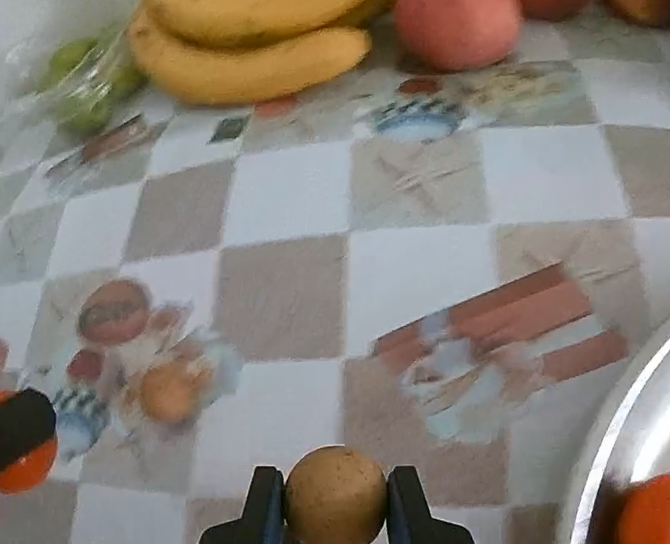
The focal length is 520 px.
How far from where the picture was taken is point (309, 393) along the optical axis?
20.9cm

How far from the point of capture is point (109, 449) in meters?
0.221

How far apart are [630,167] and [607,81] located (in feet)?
0.222

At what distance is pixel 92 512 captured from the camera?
8.13 inches

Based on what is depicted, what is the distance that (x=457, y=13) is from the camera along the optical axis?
24.5 centimetres

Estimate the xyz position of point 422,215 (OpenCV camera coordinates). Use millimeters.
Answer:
(40, -26, 236)

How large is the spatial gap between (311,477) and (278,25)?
0.838 feet

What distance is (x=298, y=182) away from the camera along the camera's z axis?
26.5cm

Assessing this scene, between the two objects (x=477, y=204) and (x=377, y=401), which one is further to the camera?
(x=477, y=204)

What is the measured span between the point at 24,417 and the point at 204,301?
120 millimetres

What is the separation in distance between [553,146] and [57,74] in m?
0.391

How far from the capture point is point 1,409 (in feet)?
0.415

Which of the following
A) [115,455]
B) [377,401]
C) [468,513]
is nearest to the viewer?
[468,513]

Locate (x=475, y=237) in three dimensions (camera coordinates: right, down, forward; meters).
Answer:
(0.062, -0.016, 0.223)

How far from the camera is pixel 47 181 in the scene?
34.5 centimetres

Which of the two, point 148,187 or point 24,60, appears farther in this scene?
point 24,60

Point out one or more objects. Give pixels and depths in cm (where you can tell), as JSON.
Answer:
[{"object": "small brown round fruit", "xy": [335, 499], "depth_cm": 10.1}, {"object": "orange", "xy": [20, 467]}]

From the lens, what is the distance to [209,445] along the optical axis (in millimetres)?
209
